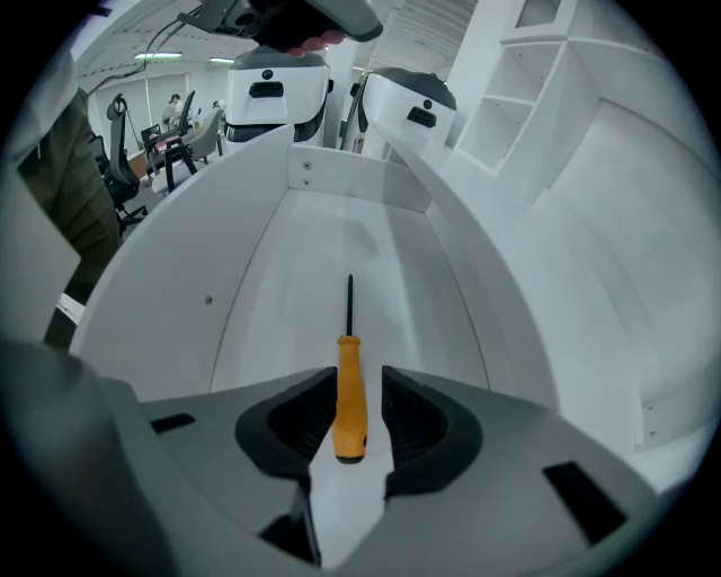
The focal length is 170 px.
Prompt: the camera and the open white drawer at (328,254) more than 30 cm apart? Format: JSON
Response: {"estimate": false}

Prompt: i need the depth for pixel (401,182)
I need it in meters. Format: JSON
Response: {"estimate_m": 0.284}

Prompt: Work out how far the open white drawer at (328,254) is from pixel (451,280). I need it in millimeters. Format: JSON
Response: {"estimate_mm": 182}

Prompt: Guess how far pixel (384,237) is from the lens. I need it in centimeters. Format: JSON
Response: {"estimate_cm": 25.4}

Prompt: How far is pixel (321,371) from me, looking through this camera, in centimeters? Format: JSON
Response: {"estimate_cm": 9.7}

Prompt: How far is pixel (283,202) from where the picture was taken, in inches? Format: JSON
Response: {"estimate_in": 10.0}

